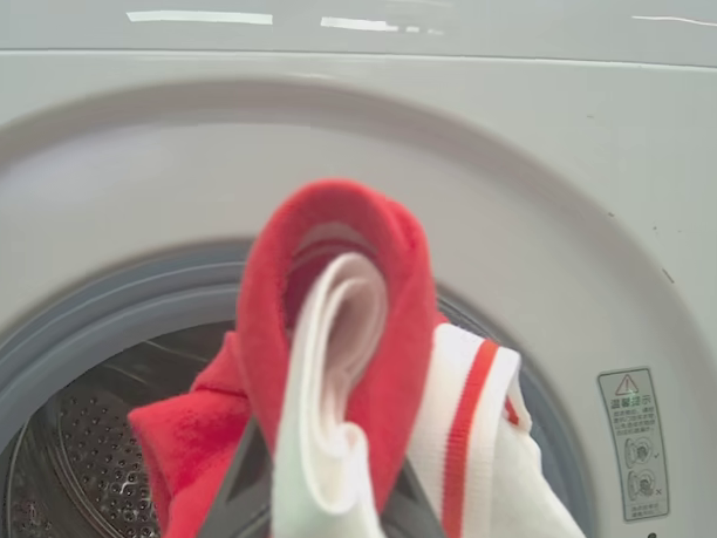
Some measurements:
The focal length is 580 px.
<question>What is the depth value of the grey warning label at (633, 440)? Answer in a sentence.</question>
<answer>From where the picture was taken, the grey warning label at (633, 440) is about 25.2 centimetres away.</answer>
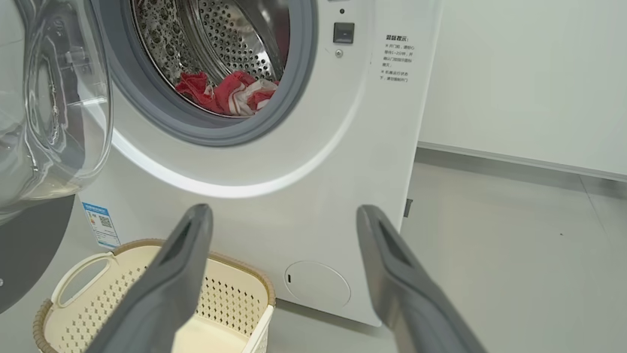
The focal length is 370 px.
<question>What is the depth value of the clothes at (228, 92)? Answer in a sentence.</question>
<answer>From where the picture was taken, the clothes at (228, 92) is about 53.4 centimetres away.</answer>
